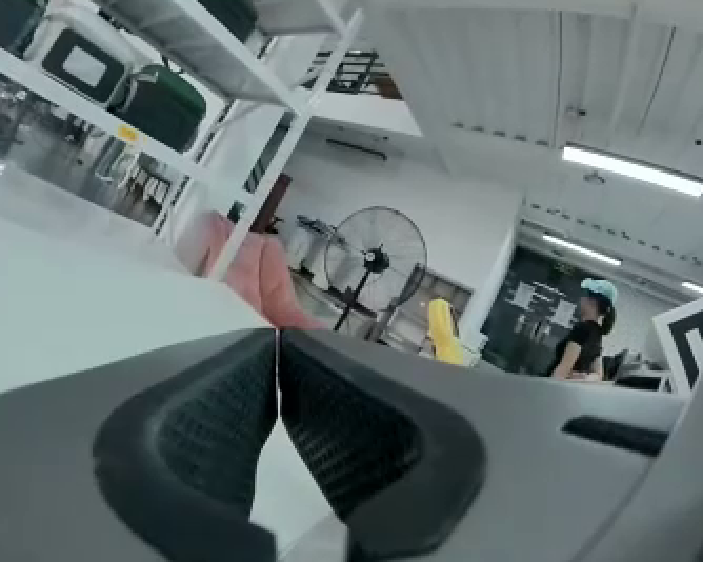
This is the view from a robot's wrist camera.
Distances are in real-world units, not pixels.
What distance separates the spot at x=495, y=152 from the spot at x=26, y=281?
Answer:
About 536.9 cm
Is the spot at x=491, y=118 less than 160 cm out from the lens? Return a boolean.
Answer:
False
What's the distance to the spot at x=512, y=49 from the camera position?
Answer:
About 245.7 cm
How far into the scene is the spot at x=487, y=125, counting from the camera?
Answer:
About 404.8 cm
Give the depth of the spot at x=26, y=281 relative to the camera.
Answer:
About 37.1 cm
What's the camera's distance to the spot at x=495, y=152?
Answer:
About 456.6 cm
